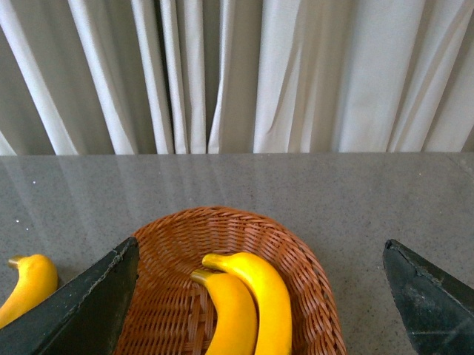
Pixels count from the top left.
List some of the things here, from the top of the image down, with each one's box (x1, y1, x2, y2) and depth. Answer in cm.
1. white curtain: [0, 0, 474, 155]; 59.7 cm
2. brown wicker basket: [115, 206, 347, 355]; 31.6 cm
3. yellow banana: [202, 252, 292, 355]; 29.0 cm
4. yellow banana: [0, 254, 58, 328]; 33.4 cm
5. yellow banana: [190, 270, 257, 355]; 25.6 cm

